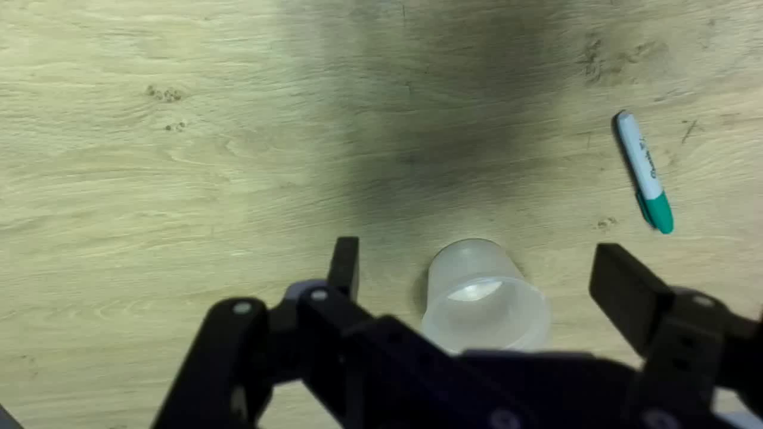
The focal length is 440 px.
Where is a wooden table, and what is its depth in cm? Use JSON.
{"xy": [178, 202], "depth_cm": 38.2}
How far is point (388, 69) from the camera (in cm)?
33.1
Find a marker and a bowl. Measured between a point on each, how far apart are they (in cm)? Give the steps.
Marker: at (645, 169), depth ≈ 36.8 cm
Bowl: at (485, 304), depth ≈ 46.3 cm
Offset across the image ≈ 17.4 cm
Depth offset = 46.3 − 36.8 = 9.5 cm
Distance = √(offset across the image² + depth offset²) = √(17.4² + 9.5²) = 19.8 cm
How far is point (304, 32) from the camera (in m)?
0.31
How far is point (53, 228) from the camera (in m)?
0.39
